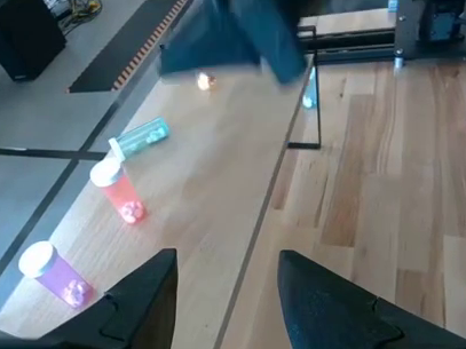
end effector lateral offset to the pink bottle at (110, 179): 3.3 inches to the left.
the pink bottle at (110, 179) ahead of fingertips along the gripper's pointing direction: 7.6 inches.
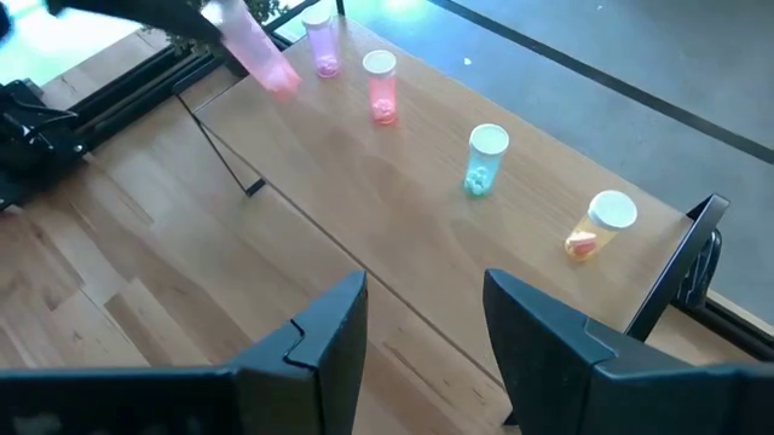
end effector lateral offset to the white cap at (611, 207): 4.8 inches to the right.
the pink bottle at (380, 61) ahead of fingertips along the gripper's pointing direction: 9.5 inches.
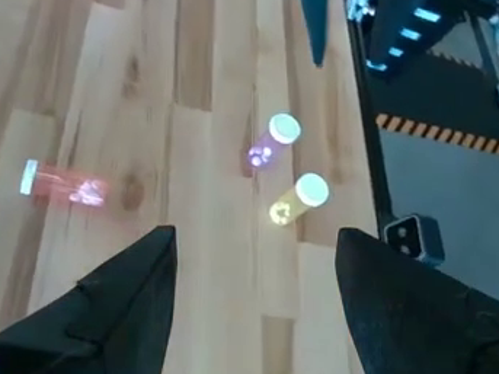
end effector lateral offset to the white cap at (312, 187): 2.5 inches to the right.
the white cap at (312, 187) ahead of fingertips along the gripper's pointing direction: 10.6 inches.
